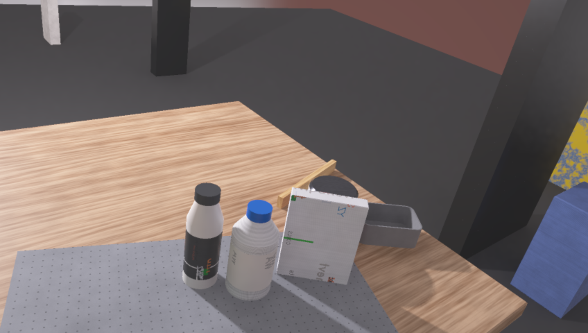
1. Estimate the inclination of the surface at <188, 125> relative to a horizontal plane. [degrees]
About 0 degrees.
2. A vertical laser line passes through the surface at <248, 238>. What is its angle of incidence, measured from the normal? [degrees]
About 56 degrees.
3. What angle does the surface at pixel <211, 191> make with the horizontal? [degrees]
About 0 degrees.
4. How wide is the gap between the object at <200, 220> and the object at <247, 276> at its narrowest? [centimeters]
About 1.1 cm.
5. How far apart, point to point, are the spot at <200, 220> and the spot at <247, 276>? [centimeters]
About 9.1 cm.
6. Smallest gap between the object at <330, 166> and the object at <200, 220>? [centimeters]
About 19.0 cm.
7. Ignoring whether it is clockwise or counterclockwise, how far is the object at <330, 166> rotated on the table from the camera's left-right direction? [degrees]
About 57 degrees.
